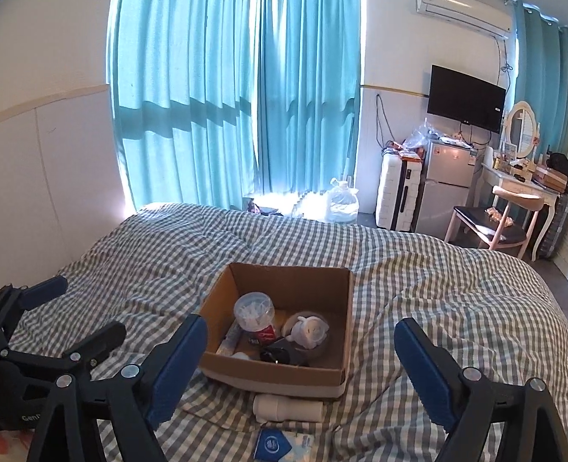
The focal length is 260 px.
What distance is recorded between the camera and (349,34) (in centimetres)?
175.2

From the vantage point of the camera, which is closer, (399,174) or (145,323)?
(145,323)

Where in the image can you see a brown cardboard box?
(347, 322)

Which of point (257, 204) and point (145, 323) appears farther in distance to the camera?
point (257, 204)

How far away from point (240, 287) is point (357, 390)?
0.28 m

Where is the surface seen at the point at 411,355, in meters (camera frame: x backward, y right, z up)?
(-0.094, 0.055, -0.053)

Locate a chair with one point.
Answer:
(498, 225)

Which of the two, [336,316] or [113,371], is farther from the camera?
[336,316]

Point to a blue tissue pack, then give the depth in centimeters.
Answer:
[282, 446], 25.8 centimeters

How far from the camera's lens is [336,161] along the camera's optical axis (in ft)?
7.74

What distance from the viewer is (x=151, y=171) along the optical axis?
1.19 metres

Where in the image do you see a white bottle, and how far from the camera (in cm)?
(288, 408), 30.6 cm

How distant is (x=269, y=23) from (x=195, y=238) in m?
2.22

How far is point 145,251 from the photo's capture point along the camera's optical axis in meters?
0.58

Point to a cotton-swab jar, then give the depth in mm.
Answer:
[254,312], 383 mm

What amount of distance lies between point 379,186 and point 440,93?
3.270ft

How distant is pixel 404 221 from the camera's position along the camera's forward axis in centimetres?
190.0

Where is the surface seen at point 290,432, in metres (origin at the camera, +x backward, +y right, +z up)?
(-0.280, 0.003, -0.273)

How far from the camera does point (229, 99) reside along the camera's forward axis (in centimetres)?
169.0

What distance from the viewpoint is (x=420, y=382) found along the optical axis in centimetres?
8.2

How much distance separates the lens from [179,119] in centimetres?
127.3

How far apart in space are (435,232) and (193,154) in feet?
6.21

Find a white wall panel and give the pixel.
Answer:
(48, 153)
